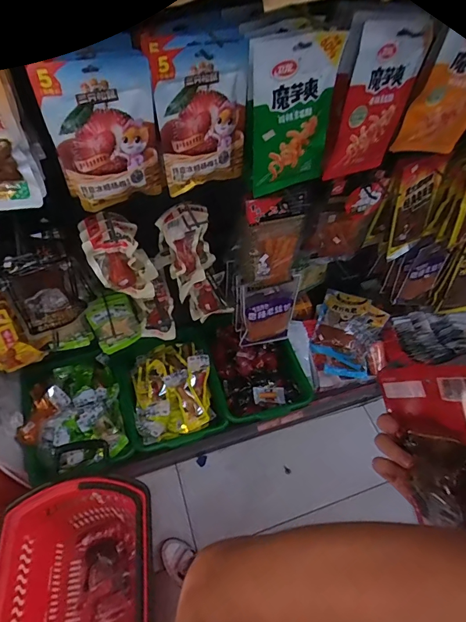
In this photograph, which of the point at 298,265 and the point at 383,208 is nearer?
the point at 383,208

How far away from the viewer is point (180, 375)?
1.258 m

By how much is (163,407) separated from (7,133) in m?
0.880

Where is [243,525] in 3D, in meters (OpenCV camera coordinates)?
(0.035, 0.741, 1.312)

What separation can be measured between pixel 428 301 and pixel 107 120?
107.2cm

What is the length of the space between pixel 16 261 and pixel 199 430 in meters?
0.724

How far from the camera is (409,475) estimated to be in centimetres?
38.7

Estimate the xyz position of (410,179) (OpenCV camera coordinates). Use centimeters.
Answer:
(40.0, -29.5, 85.6)

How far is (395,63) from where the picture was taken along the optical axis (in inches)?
24.94

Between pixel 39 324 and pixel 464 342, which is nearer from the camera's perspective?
pixel 39 324

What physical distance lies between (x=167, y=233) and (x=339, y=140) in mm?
358

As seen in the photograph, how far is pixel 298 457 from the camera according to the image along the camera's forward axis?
1.311 meters

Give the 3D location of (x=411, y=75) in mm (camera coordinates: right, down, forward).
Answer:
(315, -416, 671)

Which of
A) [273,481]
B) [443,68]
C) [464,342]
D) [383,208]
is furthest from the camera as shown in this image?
[273,481]

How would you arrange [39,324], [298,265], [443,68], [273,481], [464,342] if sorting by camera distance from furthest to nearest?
1. [273,481]
2. [464,342]
3. [298,265]
4. [39,324]
5. [443,68]

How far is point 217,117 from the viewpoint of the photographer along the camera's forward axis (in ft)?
1.974

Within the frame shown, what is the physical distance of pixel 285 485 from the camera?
1.324m

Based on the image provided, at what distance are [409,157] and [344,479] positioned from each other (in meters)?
0.992

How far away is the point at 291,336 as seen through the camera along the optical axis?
4.358 ft

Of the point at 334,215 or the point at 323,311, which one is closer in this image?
the point at 334,215

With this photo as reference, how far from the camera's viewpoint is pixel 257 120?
60.9 cm

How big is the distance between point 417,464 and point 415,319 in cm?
98.4

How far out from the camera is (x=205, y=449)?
1.312 m
